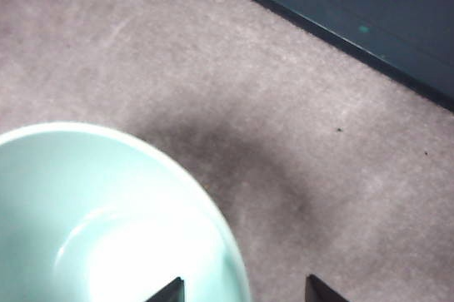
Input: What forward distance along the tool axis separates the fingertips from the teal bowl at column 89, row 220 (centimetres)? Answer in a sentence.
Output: Measured along the approach axis, the fingertips are short of the teal bowl by 4.2 centimeters.
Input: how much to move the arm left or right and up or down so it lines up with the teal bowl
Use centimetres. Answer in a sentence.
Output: Pointing the fingers straight at the teal bowl calls for a shift of 6.6 centimeters to the left and 0.6 centimeters up.
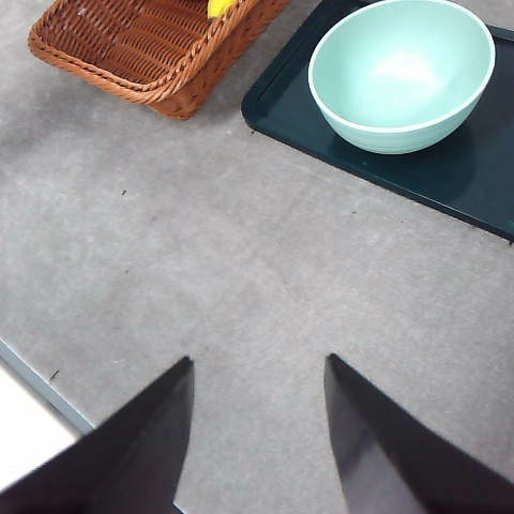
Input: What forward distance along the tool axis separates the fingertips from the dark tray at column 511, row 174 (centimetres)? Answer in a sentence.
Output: Measured along the approach axis, the fingertips are short of the dark tray by 22.1 centimeters.
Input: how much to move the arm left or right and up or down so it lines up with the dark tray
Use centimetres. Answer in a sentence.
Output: Pointing the fingers straight at the dark tray calls for a shift of 17.1 centimeters to the right and 0.5 centimeters up.
